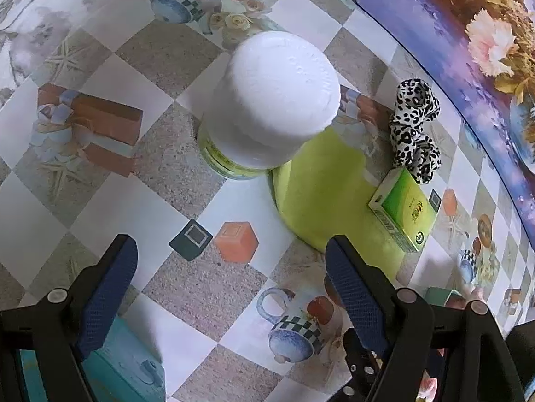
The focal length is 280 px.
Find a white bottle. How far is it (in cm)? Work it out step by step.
Position in the image: (277, 95)
Endpoints: (218, 85), (317, 134)
Apparent size = √((317 − 218)² + (134 − 85)²) = 110 px
Physical size ≈ 4.5 cm
Depth = focal length × physical size / apparent size = 280 × 4.5 / 110 = 11.5 cm
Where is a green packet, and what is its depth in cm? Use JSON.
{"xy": [398, 203], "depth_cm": 20.0}
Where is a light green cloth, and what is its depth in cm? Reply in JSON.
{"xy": [323, 192], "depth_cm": 21.2}
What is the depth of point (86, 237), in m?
0.17
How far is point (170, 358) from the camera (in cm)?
16.6
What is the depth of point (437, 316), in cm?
6.0
